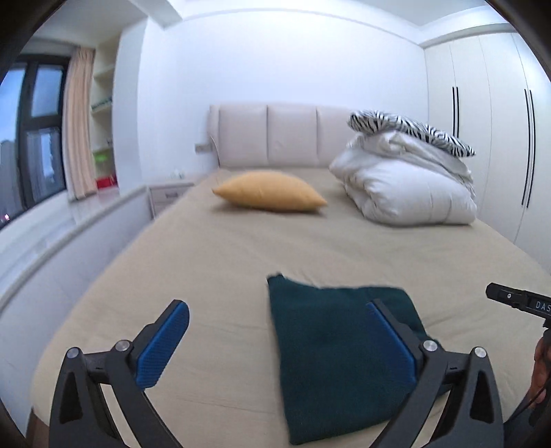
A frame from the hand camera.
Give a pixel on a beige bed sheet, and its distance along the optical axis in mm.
(220,262), 467 millimeters
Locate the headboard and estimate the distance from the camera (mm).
(276,138), 1602 millimeters
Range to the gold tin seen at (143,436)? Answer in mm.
Gold tin not visible.
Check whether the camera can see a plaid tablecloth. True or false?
False.
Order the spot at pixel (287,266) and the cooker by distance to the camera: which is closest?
No cooker in view.
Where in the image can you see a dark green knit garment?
(331,355)
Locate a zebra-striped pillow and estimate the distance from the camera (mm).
(410,129), 582 millimeters
